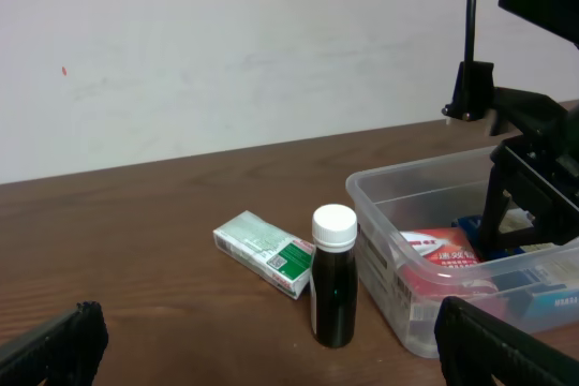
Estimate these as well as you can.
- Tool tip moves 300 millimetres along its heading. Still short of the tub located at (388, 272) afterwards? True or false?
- False.
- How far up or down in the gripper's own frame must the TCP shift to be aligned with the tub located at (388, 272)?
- Down by 93 millimetres.
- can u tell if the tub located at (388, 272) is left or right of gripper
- Right.
